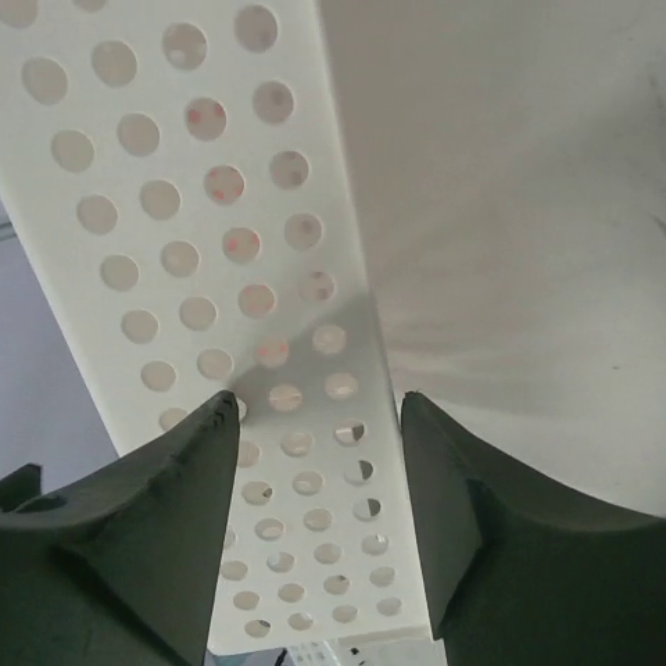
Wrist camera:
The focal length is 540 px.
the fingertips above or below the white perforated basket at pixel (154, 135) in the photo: below
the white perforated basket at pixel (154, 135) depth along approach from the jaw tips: 2.6cm
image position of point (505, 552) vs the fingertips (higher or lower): lower
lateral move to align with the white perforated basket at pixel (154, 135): 3.6cm to the left
